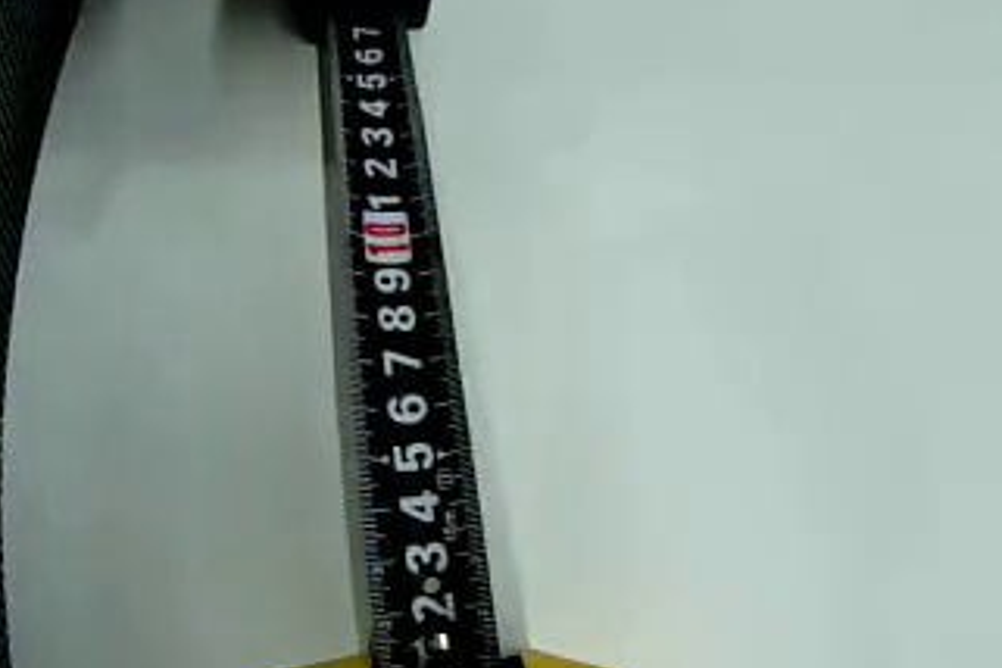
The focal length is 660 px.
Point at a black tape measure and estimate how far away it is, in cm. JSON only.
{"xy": [416, 494], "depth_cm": 11.9}
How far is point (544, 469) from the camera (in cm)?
13.8
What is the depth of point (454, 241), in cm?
15.7
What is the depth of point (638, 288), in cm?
15.1
